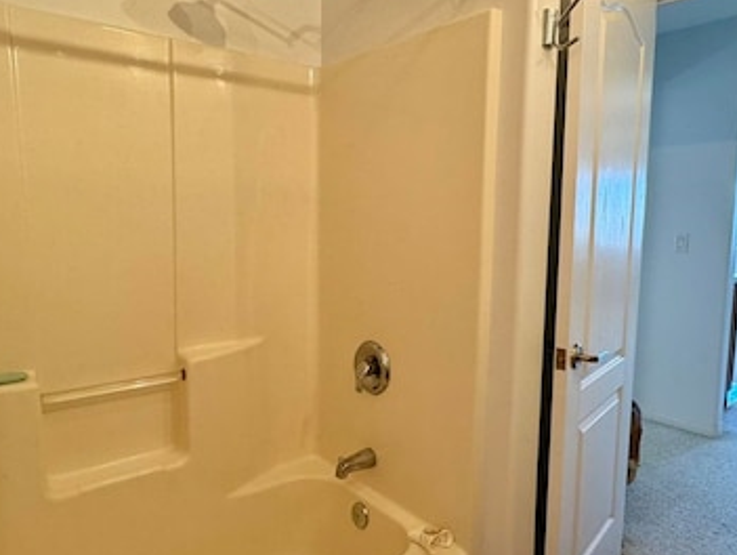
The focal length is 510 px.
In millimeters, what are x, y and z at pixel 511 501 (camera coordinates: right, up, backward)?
(385, -602, -1370)

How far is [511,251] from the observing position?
132cm

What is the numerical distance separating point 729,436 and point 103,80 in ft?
11.9

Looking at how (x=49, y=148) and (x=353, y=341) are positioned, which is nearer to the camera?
(x=49, y=148)

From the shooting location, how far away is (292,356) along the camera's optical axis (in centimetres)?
195

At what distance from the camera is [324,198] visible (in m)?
1.91

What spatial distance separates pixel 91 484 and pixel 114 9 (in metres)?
1.40

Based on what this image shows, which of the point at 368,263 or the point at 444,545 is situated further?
the point at 368,263

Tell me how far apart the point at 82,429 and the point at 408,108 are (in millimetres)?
1374

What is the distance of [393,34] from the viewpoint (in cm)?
163

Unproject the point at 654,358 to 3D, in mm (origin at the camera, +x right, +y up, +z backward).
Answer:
(1799, -510, -3200)

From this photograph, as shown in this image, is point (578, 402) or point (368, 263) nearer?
point (578, 402)

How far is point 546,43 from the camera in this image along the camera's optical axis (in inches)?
50.0

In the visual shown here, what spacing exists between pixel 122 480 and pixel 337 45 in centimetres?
162

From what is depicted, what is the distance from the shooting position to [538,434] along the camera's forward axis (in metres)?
1.44

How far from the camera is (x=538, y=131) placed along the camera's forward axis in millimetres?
1292

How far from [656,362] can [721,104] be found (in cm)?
157

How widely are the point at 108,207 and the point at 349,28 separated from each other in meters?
1.02

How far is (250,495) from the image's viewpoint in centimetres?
179

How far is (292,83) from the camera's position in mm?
1846

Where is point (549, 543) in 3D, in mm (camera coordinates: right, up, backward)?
(506, -743, -1421)
